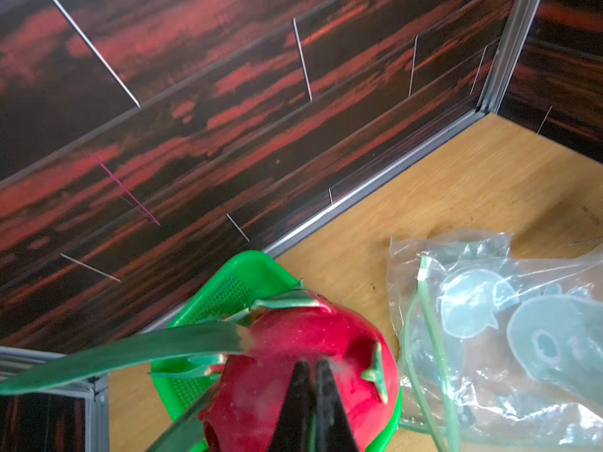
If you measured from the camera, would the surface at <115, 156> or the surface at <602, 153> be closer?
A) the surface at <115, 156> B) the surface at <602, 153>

A

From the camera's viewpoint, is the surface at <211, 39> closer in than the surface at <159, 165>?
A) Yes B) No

A

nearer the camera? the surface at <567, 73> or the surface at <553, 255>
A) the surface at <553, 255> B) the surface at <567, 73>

A

